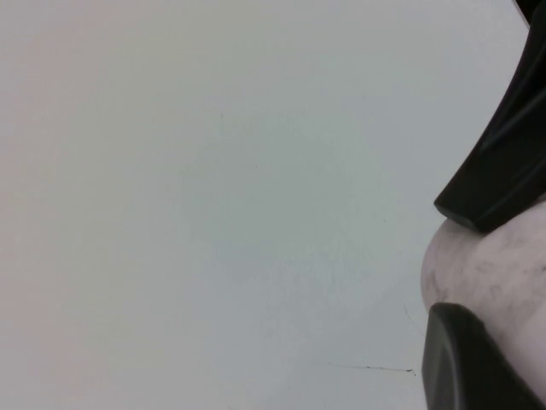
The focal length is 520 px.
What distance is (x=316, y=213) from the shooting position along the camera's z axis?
1.452 ft

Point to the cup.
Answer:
(503, 265)

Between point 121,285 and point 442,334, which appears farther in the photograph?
point 121,285

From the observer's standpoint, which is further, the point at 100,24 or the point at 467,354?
the point at 100,24

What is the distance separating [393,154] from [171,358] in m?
0.254

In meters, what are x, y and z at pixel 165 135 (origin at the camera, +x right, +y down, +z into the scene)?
(-0.095, -0.064, 0.446)

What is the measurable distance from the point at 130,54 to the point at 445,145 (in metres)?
0.288

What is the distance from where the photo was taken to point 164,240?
43.0 cm

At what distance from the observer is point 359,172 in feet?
1.483

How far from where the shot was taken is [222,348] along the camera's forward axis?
418 mm

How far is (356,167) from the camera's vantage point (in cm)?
45.3

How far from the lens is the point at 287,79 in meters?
0.463

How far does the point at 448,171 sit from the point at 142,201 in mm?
265

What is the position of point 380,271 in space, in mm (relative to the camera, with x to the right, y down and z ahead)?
(88, 52, 438)

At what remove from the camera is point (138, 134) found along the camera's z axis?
1.457 feet

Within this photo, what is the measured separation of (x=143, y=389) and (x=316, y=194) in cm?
21.0

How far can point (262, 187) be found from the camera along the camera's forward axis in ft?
1.456
